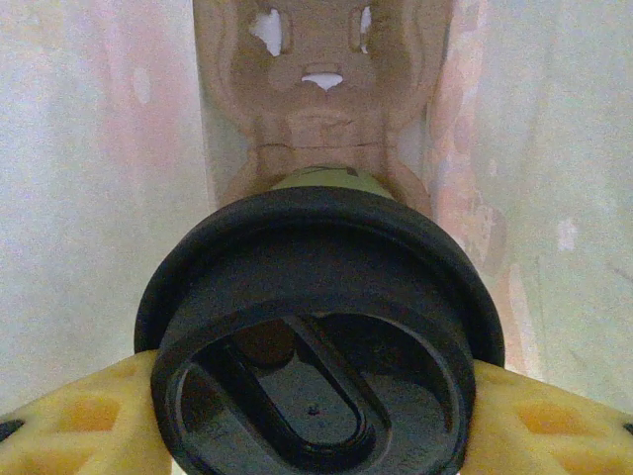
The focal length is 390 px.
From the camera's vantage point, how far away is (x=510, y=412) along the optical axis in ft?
0.226

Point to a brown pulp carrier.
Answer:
(321, 89)

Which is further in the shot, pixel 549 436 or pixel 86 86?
pixel 86 86

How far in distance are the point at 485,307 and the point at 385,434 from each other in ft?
0.117

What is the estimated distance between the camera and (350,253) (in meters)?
0.077

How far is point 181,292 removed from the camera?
8.8cm

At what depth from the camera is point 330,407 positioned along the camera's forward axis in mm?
83

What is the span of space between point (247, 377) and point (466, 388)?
0.044 m

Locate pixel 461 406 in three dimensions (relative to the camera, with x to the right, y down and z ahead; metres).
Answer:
(0.027, 0.034, 0.075)

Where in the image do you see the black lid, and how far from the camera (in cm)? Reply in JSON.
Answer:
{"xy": [316, 327], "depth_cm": 7.3}

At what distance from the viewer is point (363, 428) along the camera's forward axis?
0.083 metres

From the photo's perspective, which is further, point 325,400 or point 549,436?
point 325,400

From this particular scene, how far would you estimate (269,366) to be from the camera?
0.080 metres

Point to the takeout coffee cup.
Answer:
(316, 178)

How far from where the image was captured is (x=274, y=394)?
0.082 m

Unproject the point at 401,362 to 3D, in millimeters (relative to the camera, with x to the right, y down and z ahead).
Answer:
(16, 25, 75)

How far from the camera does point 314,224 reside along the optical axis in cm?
8.2

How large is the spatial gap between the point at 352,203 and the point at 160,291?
0.047 m

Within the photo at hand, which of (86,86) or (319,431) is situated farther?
(86,86)
